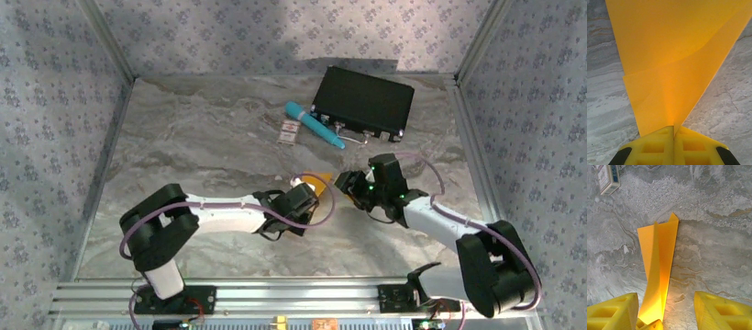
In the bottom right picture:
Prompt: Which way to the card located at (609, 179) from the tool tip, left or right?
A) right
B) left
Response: B

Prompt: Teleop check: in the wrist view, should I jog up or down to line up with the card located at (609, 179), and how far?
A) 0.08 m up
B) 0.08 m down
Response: A

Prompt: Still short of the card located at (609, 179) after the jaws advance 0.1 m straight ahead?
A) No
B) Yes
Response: B

